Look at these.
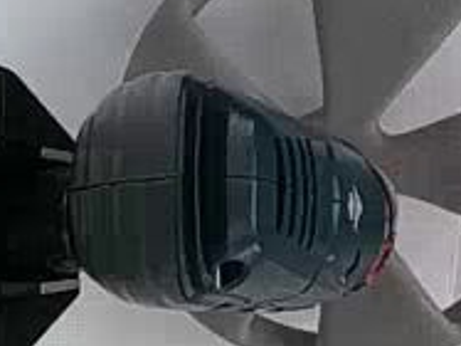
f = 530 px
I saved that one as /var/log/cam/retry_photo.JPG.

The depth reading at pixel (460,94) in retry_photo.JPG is 383 mm.
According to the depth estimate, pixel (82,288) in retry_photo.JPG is 467 mm from the camera.
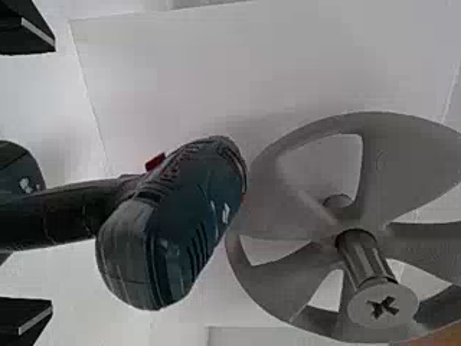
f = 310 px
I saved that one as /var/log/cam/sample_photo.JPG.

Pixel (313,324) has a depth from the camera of 415 mm.
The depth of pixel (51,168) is 282 mm.
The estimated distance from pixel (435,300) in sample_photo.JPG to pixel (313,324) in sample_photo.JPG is 147 mm.
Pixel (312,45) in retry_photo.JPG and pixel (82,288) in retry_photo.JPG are 277 mm apart.
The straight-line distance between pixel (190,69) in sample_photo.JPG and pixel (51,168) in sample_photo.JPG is 177 mm.
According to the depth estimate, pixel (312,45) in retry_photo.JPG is 395 mm from the camera.
